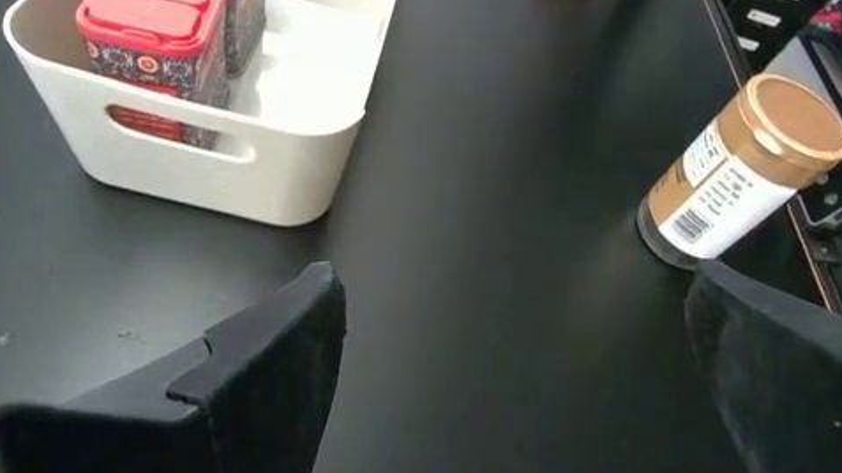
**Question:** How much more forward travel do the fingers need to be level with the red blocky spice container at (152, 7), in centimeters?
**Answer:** 14.7 centimeters

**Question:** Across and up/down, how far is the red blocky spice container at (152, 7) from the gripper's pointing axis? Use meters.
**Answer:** 0.138 meters to the left, 0.047 meters up

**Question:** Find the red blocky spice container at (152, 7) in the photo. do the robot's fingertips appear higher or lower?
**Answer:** lower

